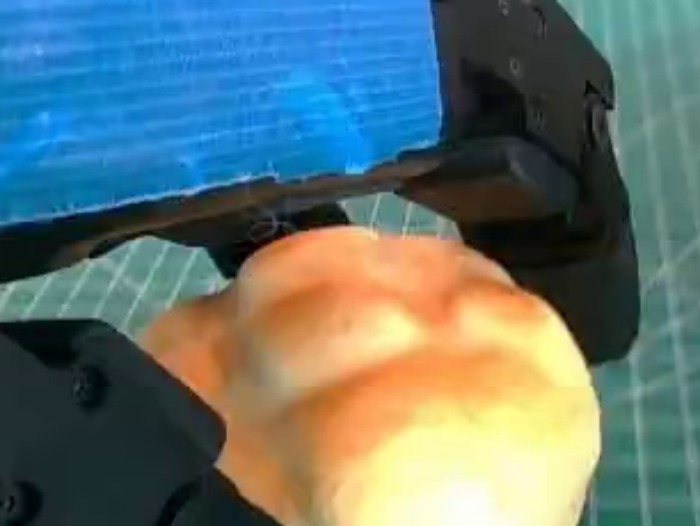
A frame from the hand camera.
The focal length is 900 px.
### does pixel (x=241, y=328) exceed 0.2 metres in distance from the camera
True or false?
false

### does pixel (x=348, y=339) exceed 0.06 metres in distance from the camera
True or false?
true

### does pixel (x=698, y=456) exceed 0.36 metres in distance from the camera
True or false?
false

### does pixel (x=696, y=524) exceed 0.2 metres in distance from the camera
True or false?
false

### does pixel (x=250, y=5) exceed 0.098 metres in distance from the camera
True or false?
false

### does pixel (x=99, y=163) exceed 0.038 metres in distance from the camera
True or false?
true

